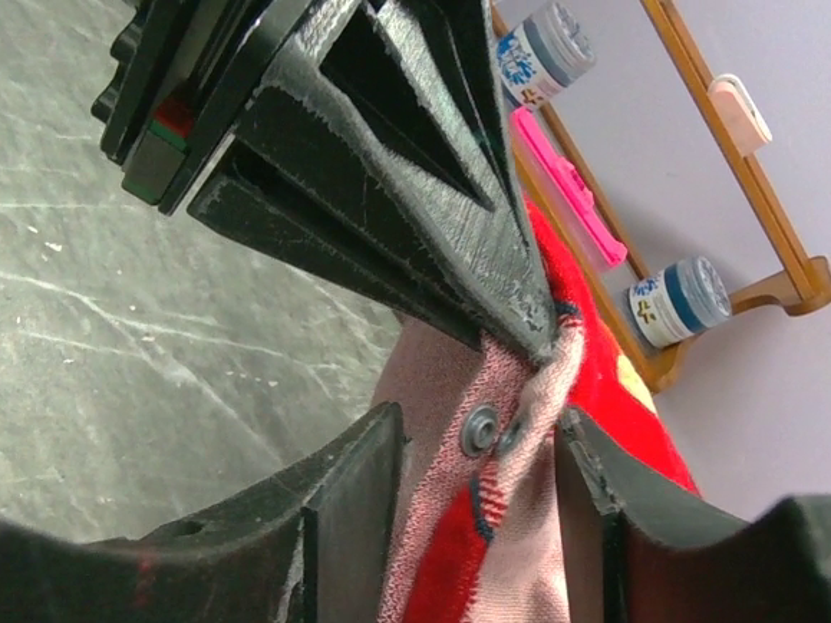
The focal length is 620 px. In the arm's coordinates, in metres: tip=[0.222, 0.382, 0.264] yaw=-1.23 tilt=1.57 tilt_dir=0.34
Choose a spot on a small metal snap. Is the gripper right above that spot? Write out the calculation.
Small metal snap: at (480, 429)
Going straight down, the gripper lands at: (71, 618)
Gap right in the image ≈ -0.011 m (measured parallel to the ground, though from here the point appears right of the landing spot)
Gap up in the image ≈ -0.013 m (measured parallel to the ground, though from here the point appears above the landing spot)
Image right, in the arm's axes = (cos(yaw), sin(yaw)) = (cos(-1.23), sin(-1.23)) = (0.334, -0.942)
Image up, in the arm's axes = (-sin(yaw), cos(yaw)) = (0.942, 0.334)
Move = gap right · image right + gap up · image up = -0.011 · (0.334, -0.942) + (-0.013) · (0.942, 0.334) = (-0.016, 0.006) m
Goal = tip + move = (0.222, 0.382) + (-0.016, 0.006) = (0.206, 0.388) m
Length of the move = √((-0.016)² + 0.006²) = 0.017 m
Lined up (within 0.02 m)? 0.017 < 0.02, so yes
